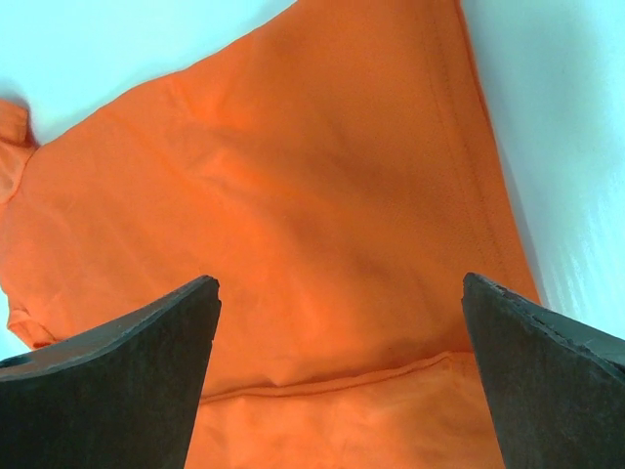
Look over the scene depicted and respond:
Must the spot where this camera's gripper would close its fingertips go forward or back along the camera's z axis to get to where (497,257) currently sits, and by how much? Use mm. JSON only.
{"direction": "forward", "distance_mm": 35}

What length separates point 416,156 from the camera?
0.192 meters

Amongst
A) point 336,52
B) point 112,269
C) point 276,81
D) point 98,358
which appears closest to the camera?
point 98,358

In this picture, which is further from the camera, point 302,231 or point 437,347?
point 302,231

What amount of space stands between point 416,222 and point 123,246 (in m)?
0.251

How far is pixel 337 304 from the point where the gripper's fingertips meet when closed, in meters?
0.096

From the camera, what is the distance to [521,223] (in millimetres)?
176

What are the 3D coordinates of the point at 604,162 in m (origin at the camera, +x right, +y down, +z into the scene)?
(0.112, -0.028, 0.153)

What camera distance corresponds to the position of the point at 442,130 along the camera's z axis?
18.2 cm

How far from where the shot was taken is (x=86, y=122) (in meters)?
0.330

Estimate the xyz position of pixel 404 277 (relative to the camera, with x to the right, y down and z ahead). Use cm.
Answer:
(4.8, 2.2, 21.3)

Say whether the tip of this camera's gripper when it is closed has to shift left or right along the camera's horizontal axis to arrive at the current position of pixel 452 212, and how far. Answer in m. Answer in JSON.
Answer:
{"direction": "right", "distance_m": 0.055}

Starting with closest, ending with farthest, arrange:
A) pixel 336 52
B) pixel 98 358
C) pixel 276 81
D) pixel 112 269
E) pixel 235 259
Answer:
1. pixel 98 358
2. pixel 336 52
3. pixel 276 81
4. pixel 235 259
5. pixel 112 269

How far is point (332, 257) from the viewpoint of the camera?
9.22 inches

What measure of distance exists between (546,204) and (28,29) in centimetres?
39.6

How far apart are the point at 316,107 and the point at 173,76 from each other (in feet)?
0.351

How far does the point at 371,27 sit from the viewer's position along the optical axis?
187 mm

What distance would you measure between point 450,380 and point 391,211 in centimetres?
9.3

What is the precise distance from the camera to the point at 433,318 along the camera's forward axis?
211 mm

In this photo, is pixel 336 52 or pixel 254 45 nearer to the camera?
pixel 336 52

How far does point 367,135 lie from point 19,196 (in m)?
0.381

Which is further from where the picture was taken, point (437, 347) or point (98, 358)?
point (437, 347)

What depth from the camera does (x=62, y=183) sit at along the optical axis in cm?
37.3

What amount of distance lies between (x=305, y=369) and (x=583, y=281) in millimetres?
171

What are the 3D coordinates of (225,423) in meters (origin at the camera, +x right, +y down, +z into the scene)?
(-0.070, 0.151, 0.340)

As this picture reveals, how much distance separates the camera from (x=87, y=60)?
314 mm

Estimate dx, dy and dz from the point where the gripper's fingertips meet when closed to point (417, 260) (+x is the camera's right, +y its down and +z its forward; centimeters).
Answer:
(4.3, -0.5, 5.7)
